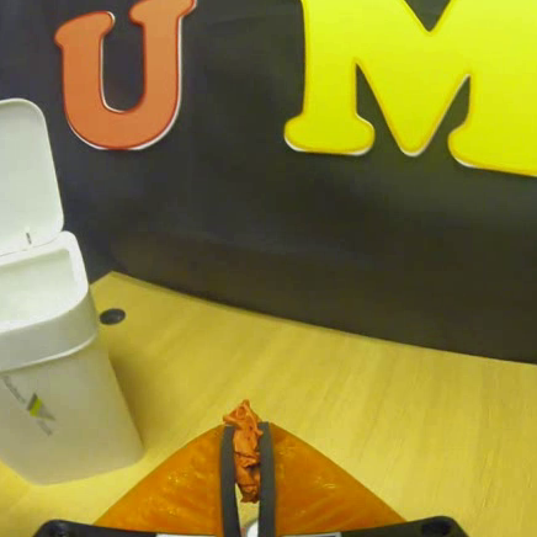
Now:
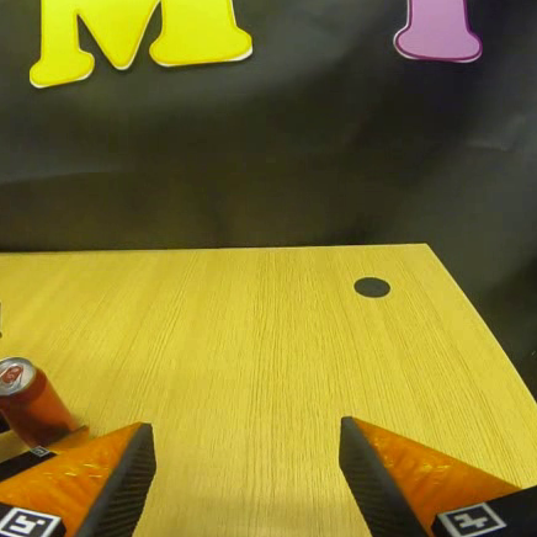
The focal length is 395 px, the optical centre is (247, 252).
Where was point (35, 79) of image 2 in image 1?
[291, 138]
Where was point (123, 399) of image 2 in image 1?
hidden
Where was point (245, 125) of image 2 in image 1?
[529, 245]
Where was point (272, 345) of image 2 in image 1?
[489, 487]
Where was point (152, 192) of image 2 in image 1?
[405, 291]
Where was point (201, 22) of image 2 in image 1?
[514, 118]
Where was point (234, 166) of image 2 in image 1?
[501, 284]
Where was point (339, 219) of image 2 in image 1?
out of view
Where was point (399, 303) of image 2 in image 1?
out of view
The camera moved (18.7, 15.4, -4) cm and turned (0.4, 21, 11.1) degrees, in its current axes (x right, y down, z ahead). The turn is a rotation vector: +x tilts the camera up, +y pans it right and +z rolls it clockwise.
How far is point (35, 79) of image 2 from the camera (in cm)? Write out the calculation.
In image 1: (291, 138)
Lens distortion: too large to triangulate
Depth ≈ 50.3 cm
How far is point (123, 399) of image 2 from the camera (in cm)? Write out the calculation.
In image 1: hidden, so can't triangulate
Depth ≈ 38.6 cm
